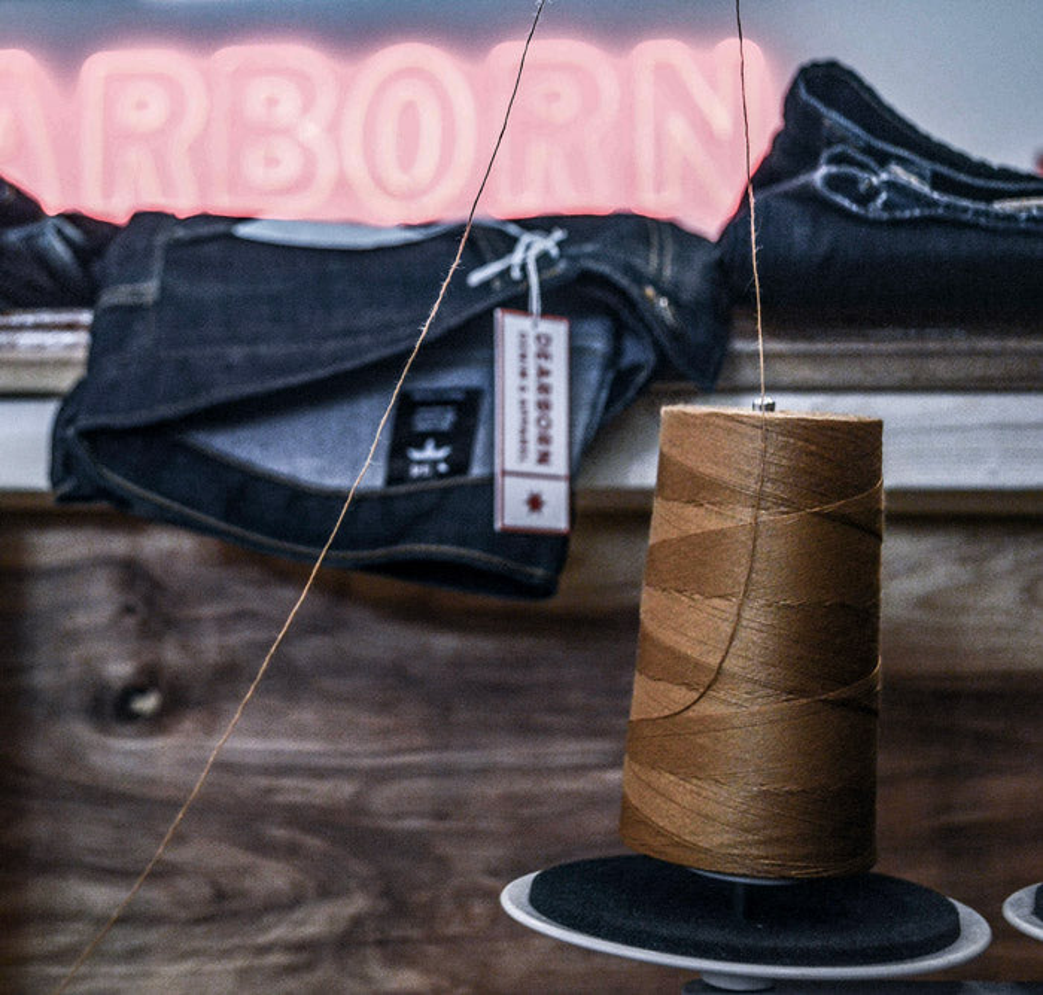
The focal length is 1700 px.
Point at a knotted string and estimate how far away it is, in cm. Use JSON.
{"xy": [520, 259], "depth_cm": 94.5}
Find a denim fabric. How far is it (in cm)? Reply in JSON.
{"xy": [327, 356], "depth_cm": 93.9}
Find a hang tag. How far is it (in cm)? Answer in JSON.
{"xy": [531, 422], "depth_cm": 91.9}
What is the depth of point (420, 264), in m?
0.962
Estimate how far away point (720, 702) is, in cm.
77.2
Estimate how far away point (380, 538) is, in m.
0.929
